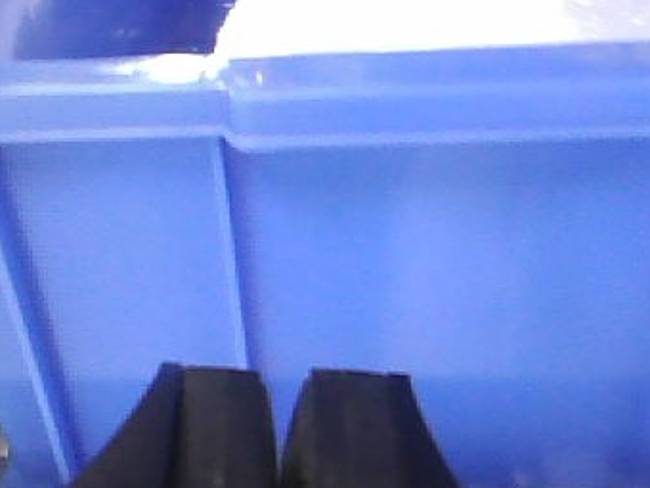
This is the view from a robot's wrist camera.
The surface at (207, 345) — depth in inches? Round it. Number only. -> 12
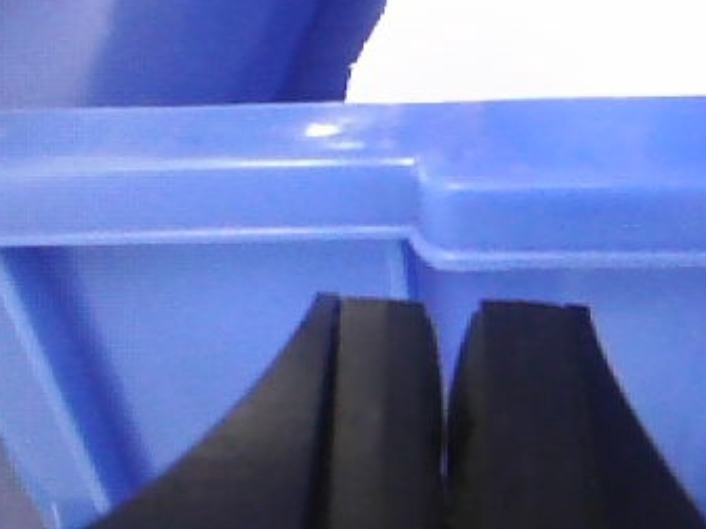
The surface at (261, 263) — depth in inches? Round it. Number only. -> 7
